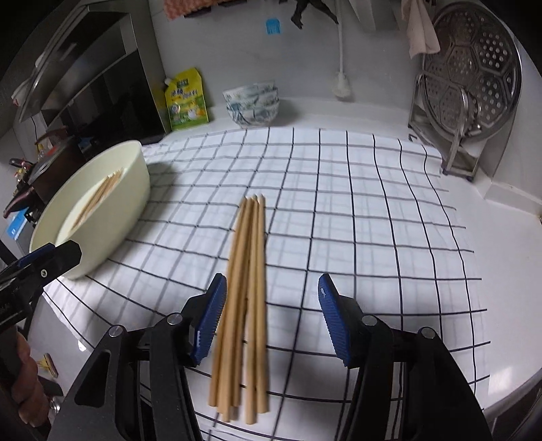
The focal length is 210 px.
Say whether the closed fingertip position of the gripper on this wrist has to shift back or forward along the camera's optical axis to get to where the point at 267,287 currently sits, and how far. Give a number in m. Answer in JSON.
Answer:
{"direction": "forward", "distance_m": 0.058}

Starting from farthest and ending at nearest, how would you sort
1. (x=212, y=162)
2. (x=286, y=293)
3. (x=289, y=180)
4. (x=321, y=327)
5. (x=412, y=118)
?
1. (x=412, y=118)
2. (x=212, y=162)
3. (x=289, y=180)
4. (x=286, y=293)
5. (x=321, y=327)

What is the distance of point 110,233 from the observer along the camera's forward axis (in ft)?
0.70

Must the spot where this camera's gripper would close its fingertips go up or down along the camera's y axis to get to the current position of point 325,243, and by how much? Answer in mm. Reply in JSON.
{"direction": "up", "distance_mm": 24}

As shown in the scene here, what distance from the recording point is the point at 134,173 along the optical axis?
237 mm

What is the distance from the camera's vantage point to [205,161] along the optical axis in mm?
347

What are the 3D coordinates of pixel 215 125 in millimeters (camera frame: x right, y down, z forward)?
(-151, -281, 486)

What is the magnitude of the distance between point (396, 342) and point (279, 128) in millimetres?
369

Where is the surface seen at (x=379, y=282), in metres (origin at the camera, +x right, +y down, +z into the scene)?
(0.102, 0.048, 0.175)

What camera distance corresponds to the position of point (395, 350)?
6.1 cm

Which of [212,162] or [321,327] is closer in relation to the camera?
[321,327]

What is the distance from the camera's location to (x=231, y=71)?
40.6 cm

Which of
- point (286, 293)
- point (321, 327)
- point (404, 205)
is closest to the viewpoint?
point (321, 327)

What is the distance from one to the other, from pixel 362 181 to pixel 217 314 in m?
0.26

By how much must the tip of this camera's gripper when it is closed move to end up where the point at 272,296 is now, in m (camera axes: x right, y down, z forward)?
(-0.001, 0.022, 0.052)

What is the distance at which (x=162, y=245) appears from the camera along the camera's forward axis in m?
0.23

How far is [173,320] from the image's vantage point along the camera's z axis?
7.3cm

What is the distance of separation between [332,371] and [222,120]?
579 mm

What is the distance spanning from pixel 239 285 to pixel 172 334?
0.12 metres

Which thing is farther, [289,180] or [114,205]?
[289,180]

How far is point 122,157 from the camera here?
1.099ft

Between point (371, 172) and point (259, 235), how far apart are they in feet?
0.65

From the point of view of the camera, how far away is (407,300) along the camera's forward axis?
158mm

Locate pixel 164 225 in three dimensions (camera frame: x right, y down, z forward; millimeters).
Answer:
(-147, -8, 257)

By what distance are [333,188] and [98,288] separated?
347 mm

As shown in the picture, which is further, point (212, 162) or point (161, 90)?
point (161, 90)

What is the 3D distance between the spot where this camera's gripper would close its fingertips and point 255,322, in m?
0.06
